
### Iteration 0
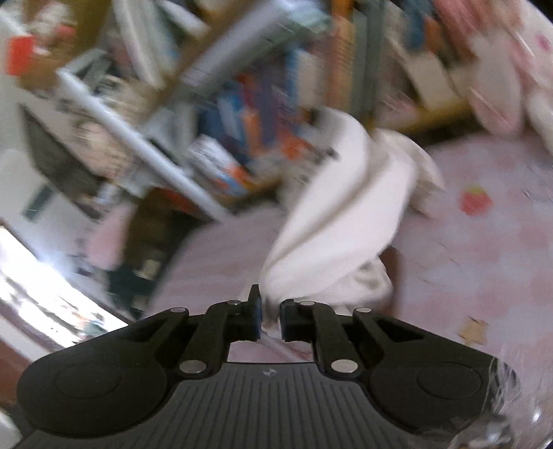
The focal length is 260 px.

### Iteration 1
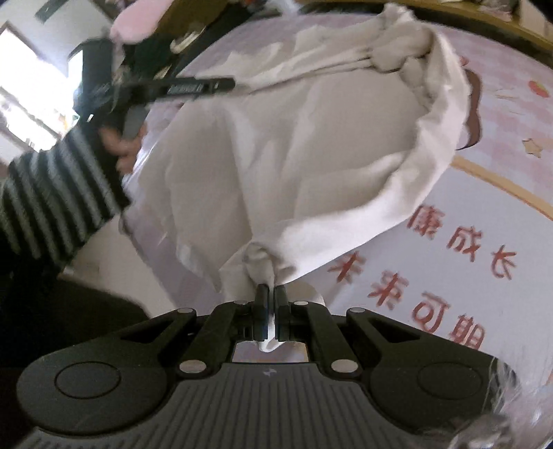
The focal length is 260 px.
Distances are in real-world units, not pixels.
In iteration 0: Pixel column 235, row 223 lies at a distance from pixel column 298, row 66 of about 37.7 cm.
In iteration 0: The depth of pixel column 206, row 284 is 51.7 cm.
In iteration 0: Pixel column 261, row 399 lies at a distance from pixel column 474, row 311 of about 20.6 cm.
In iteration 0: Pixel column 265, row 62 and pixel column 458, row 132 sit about 32.5 cm from each other.
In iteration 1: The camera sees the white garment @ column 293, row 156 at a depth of 24.2 cm.
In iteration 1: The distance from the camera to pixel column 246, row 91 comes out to 32.7 cm.
